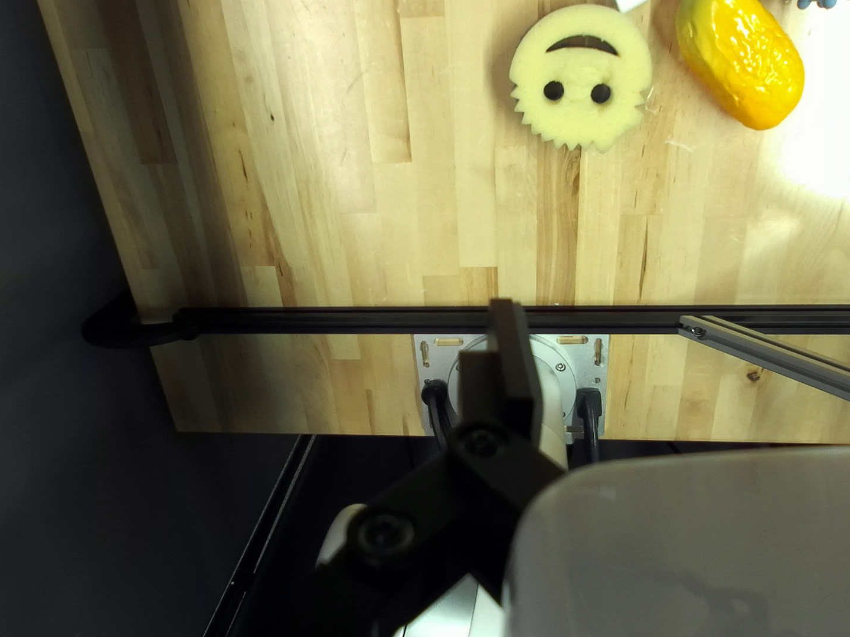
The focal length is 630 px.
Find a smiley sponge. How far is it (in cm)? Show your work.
Pixel: (581, 58)
Opposite edges: (510, 69), (649, 83)
Span in the image = sqrt((649 - 510)^2 + (83 - 69)^2) = 140 px
True span ≈ 10.1 cm
Distance = focal length * true span / span in the image = 630 * 10.1 / 140 = 45.5 cm
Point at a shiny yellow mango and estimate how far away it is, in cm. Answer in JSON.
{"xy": [738, 49], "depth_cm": 42.8}
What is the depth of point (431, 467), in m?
0.106
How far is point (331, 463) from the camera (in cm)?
107.3
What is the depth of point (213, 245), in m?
0.597
